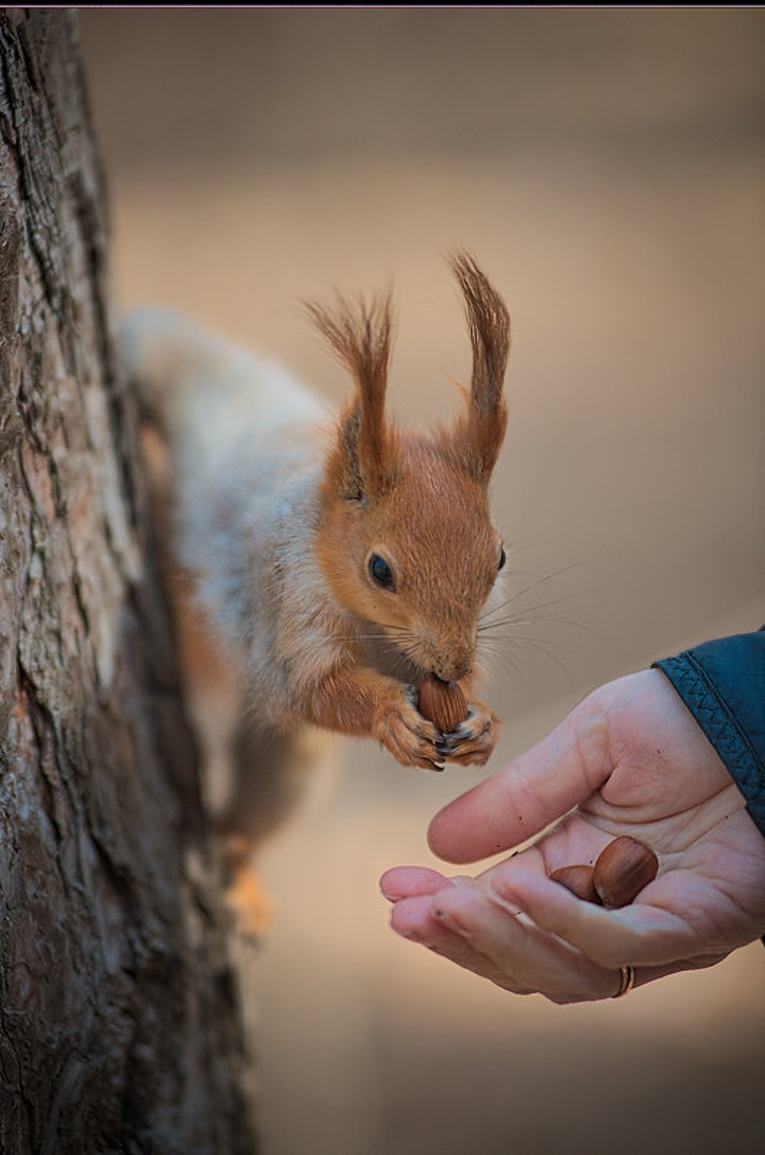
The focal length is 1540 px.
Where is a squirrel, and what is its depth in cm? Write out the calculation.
Location: (326, 536)
Endpoints: (309, 303), (352, 735)
Size in the image = √((352 − 309)² + (735 − 303)²) = 434 px
Actual size ≈ 11.5 cm
Distance = focal length × actual size / size in the image = 1540 × 11.5 / 434 = 40.8 cm
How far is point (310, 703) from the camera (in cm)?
40.7
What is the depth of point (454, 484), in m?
0.380
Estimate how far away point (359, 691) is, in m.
0.394
